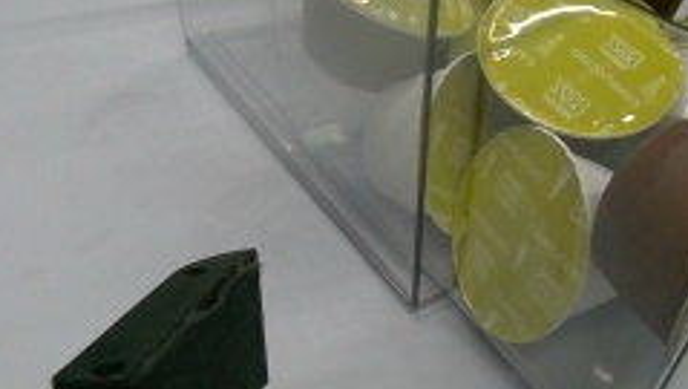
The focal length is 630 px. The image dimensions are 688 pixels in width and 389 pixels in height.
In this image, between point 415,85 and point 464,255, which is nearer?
point 415,85

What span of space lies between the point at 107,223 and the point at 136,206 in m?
0.011

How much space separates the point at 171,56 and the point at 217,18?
0.060 m

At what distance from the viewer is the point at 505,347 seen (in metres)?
0.164

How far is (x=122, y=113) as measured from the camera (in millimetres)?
266

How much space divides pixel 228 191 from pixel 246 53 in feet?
0.167

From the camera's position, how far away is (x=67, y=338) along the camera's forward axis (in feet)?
0.585

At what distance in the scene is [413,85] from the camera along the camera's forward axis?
139mm

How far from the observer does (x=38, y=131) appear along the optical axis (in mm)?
257

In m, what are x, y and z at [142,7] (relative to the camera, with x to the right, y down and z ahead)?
(-0.099, -0.093, 0.344)

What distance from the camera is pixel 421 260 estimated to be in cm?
17.2

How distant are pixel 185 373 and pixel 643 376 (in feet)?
0.303

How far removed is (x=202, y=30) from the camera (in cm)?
27.4

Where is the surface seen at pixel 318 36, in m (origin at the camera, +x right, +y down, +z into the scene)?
(-0.006, -0.043, 0.177)

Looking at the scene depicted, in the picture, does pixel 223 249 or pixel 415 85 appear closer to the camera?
pixel 415 85

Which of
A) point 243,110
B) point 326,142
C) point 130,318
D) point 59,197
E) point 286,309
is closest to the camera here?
point 130,318

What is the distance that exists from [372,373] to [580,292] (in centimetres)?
6.3

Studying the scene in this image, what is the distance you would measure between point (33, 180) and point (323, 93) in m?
0.112

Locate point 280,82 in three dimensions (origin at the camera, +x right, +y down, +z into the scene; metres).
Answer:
(-0.020, -0.037, 0.217)

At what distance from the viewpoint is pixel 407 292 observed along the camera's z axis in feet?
0.596

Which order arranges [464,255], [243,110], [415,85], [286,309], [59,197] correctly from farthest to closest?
1. [243,110]
2. [59,197]
3. [286,309]
4. [464,255]
5. [415,85]

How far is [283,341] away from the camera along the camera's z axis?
0.174 m

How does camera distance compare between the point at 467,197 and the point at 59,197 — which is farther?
the point at 59,197
